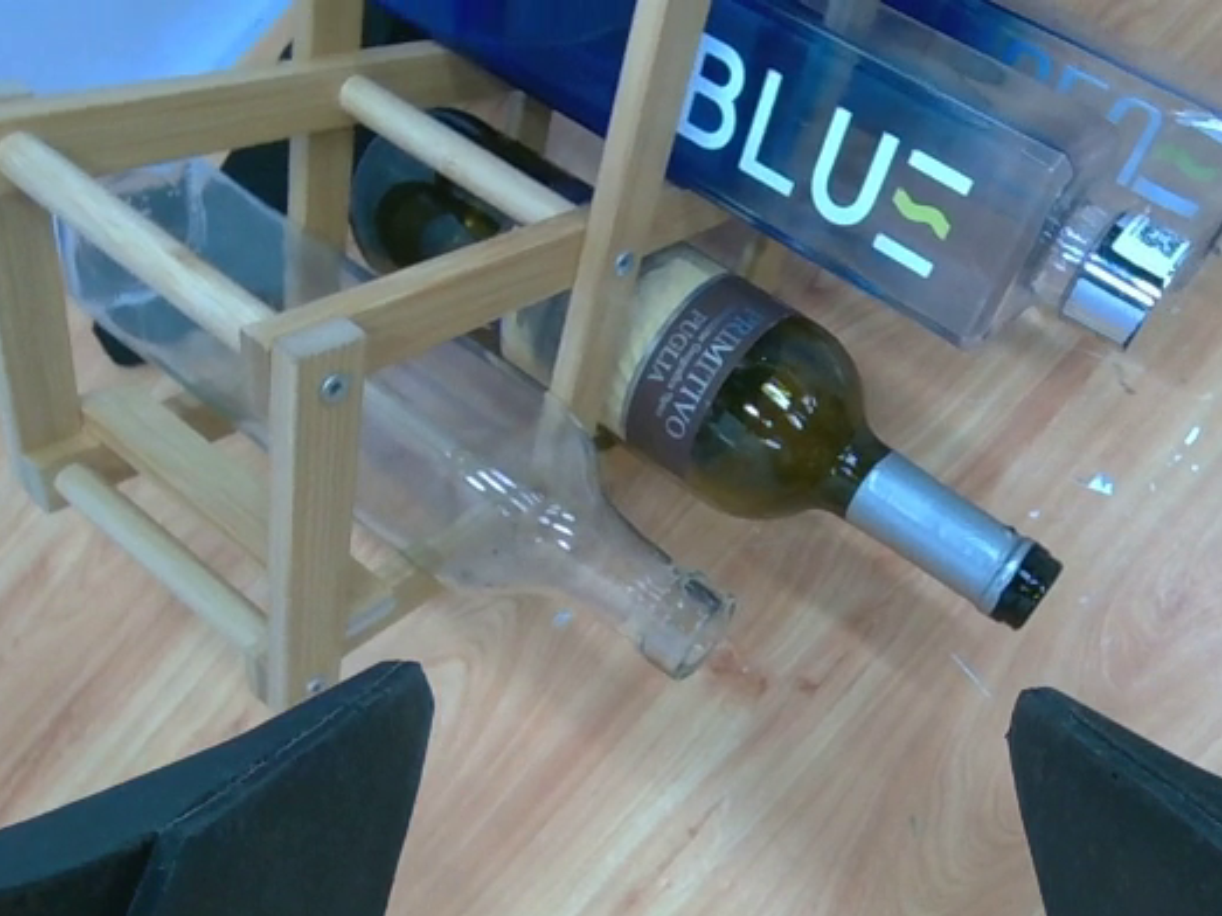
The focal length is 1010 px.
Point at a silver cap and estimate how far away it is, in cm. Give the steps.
Position in the image: (1127, 274)
Edge pixels: (1087, 254), (1159, 298)
Size in pixels = sqrt((1159 - 1087)^2 + (298 - 254)^2) = 84 px
True size: about 2.2 cm
Depth = focal length * true size / size in pixels = 1010 * 2.2 / 84 = 26.5 cm
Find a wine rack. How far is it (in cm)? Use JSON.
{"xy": [31, 146], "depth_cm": 24.2}
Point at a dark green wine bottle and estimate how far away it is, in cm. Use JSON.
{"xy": [734, 386], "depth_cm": 33.0}
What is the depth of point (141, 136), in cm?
27.0
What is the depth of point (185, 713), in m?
0.47
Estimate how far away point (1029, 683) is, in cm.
40.3
